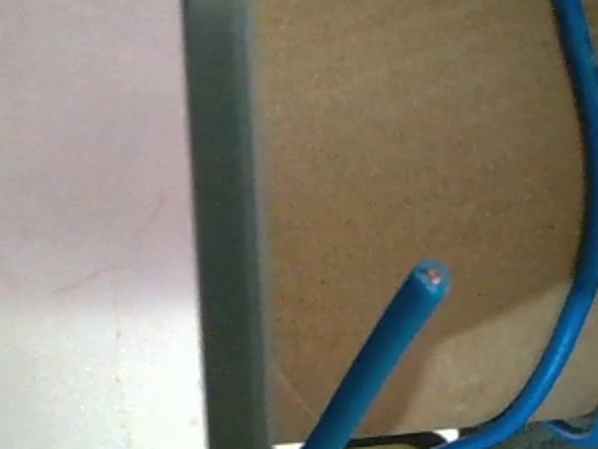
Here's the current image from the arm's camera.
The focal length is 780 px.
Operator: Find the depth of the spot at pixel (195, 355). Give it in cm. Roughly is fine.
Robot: roughly 43 centimetres
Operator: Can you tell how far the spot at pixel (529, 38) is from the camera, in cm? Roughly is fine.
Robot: roughly 10 centimetres
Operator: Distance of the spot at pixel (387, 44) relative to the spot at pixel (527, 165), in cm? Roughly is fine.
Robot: roughly 2 centimetres
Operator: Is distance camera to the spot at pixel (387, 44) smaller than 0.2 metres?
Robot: yes
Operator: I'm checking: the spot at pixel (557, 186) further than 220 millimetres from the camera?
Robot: no
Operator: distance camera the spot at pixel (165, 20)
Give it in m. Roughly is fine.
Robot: roughly 0.42 metres
